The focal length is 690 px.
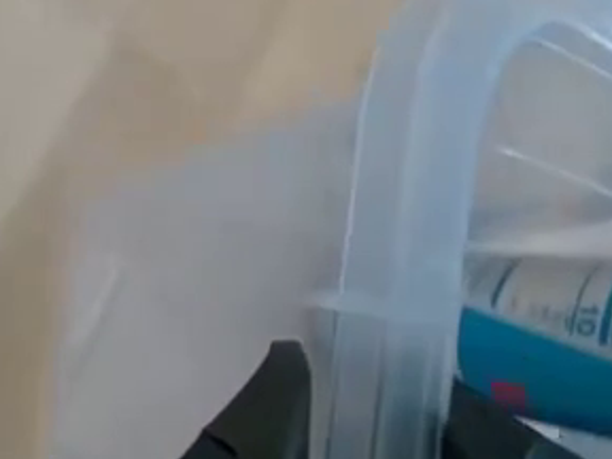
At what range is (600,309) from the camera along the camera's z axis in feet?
0.55

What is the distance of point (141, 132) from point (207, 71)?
3.3cm

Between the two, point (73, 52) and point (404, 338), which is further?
point (73, 52)

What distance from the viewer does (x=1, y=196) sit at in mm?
182

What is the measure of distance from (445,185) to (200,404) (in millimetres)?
157

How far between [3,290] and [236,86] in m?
0.10

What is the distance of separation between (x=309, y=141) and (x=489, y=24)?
6.32 inches

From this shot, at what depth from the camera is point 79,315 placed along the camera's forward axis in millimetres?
196

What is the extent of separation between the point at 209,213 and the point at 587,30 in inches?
5.50

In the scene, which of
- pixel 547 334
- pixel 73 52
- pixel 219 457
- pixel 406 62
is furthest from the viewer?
pixel 73 52

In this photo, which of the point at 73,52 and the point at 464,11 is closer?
the point at 464,11

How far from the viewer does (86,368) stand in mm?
197

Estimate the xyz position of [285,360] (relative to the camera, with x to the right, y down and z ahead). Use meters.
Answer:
(-0.003, 0.020, 0.103)

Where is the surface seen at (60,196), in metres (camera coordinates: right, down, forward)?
(-0.069, -0.009, 0.193)

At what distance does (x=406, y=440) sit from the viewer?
0.08m

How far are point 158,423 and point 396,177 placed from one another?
0.15 m

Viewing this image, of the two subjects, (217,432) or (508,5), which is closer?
(217,432)

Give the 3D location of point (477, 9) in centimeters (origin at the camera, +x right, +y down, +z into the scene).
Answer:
(2.3, -2.9, 9.6)

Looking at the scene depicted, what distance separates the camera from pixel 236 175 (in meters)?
0.23

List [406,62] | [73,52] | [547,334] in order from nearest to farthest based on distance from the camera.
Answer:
[406,62] < [547,334] < [73,52]

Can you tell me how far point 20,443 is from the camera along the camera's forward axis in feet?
0.60

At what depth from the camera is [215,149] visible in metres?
0.23

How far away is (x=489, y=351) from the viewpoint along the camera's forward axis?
0.587 feet
